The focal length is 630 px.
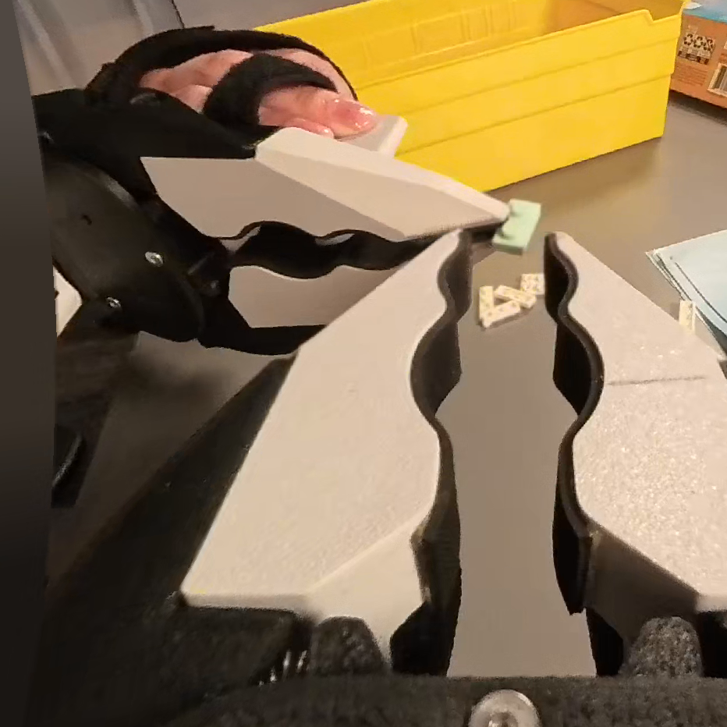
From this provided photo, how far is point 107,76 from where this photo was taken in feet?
0.70

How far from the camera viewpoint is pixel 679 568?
0.06 meters

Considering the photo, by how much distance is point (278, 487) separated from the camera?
0.268 ft

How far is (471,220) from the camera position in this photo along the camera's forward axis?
15.0 centimetres

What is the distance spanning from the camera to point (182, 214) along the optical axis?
0.635 feet

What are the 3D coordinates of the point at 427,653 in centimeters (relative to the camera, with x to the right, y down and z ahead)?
(2.4, 9.6, 22.5)

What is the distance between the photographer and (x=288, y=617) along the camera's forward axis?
6.9 cm

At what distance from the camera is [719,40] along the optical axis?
41.7cm

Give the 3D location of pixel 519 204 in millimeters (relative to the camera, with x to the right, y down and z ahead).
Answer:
(39, -40, 147)

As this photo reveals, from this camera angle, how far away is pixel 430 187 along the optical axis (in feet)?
0.49

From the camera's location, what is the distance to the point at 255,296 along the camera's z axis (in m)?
0.21

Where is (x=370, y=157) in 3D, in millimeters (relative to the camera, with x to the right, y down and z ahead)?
(3, -53, 159)
